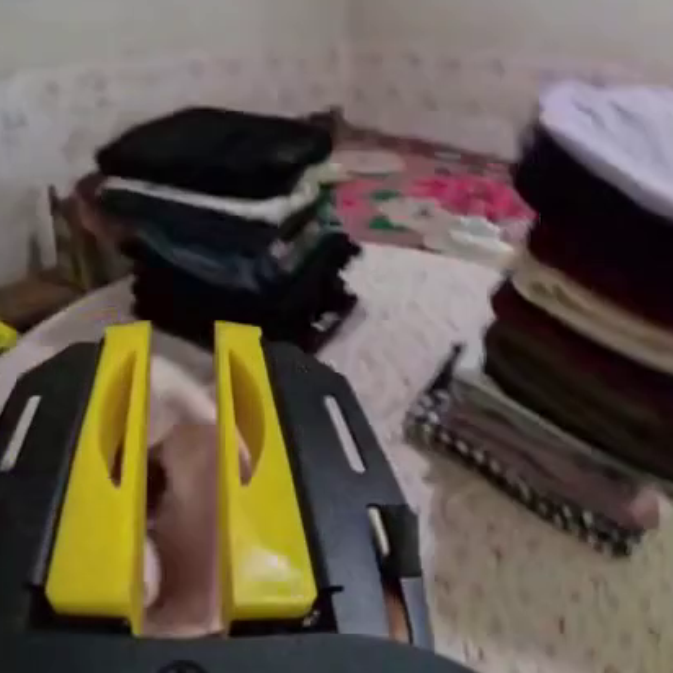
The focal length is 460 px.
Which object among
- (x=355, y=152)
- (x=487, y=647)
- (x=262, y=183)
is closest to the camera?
(x=487, y=647)

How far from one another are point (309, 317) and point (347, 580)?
0.728 meters

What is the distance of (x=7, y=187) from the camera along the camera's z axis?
1.581m

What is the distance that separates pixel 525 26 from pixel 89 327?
2639 millimetres

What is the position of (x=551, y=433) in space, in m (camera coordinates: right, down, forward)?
(0.275, 0.116, 0.558)

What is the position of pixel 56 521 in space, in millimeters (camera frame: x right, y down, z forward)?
(-42, 30, 59)

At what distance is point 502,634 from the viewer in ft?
1.458

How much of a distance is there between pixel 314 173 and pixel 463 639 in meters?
0.660

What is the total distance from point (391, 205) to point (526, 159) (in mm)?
1391

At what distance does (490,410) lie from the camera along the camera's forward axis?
59.1 cm

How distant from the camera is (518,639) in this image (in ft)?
1.442

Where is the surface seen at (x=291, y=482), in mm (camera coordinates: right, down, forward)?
(-7, 25, 78)

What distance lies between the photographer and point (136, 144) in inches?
27.19

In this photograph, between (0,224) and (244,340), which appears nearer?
(244,340)

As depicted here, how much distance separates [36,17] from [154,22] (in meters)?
0.586

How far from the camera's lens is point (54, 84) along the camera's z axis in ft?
5.100

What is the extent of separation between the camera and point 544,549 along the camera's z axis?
0.536 m

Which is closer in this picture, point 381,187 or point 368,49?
point 381,187

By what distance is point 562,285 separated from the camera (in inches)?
18.32

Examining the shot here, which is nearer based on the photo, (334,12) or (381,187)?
(381,187)

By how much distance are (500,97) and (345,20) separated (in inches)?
44.13

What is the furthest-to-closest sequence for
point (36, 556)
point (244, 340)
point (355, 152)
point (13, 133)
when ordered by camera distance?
point (355, 152)
point (13, 133)
point (244, 340)
point (36, 556)

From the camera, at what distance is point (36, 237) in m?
1.782
